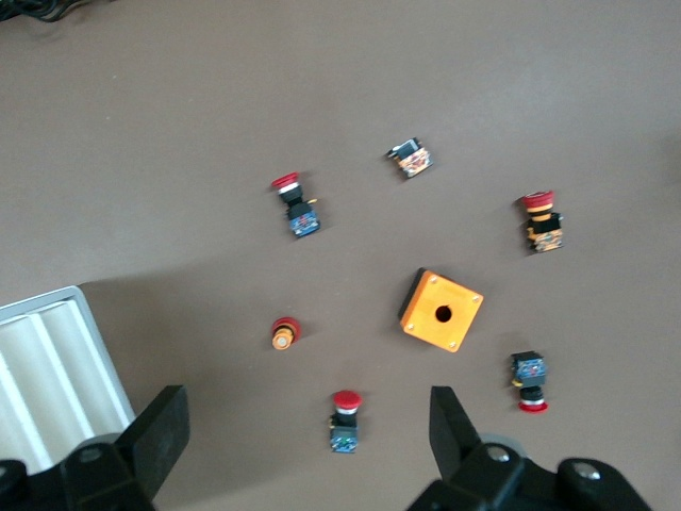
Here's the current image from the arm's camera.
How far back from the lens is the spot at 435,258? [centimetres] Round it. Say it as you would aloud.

Fifty-five centimetres

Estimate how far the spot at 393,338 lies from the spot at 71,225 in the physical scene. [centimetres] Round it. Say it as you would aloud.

Forty-five centimetres

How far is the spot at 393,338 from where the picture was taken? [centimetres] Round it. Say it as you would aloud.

Fifty-seven centimetres

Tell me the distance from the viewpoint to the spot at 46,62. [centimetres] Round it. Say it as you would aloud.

Fifty-one centimetres

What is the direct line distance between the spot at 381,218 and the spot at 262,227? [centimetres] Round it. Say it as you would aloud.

Sixteen centimetres

